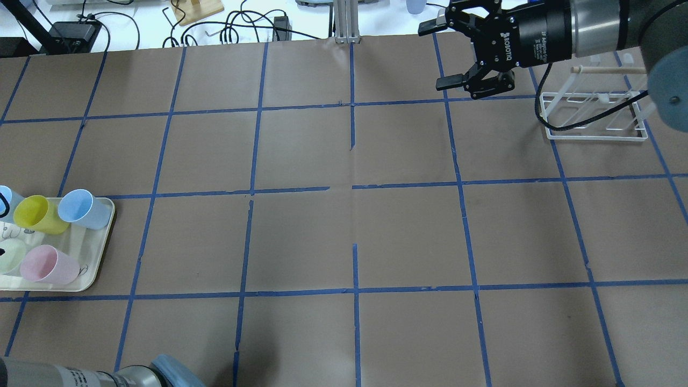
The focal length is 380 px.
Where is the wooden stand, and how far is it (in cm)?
(186, 12), 125.3 cm
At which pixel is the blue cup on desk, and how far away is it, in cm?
(414, 6), 118.8 cm
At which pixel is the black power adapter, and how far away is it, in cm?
(282, 30), 118.1 cm
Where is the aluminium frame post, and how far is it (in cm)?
(346, 12), 97.1 cm
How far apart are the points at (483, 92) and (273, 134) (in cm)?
56.7
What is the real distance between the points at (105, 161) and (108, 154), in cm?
2.1
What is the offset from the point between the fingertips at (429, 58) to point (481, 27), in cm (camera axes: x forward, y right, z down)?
-6.4, 5.0, -1.5
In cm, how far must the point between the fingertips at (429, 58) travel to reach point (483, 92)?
9.1
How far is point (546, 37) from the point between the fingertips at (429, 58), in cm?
14.8
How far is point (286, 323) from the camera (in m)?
0.77
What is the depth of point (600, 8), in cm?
39.6
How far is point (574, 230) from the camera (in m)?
0.81
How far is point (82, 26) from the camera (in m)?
1.24
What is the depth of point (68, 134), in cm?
99.3
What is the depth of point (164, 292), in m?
0.80
